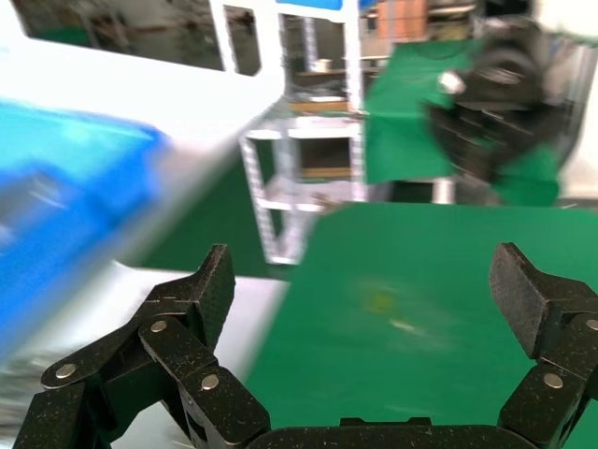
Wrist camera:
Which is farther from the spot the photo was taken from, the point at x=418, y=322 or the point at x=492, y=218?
The point at x=492, y=218.
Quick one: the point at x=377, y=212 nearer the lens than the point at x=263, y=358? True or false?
False.
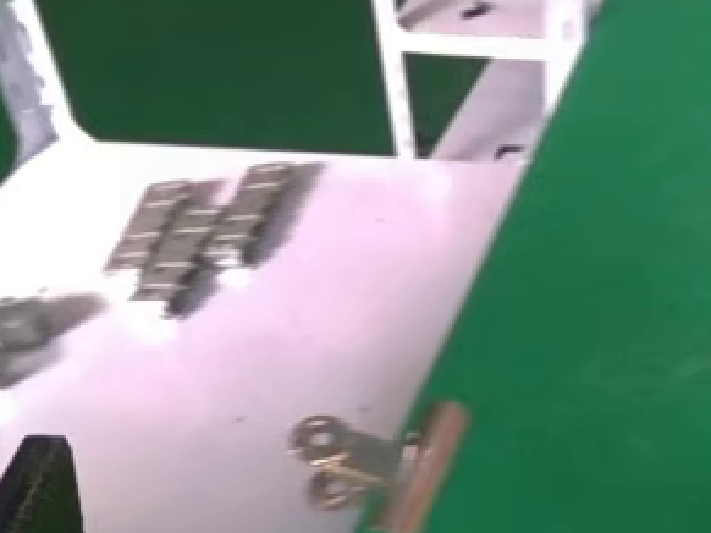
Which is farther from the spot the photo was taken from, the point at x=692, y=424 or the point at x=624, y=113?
The point at x=624, y=113.
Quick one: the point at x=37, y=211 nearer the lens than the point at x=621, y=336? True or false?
False.
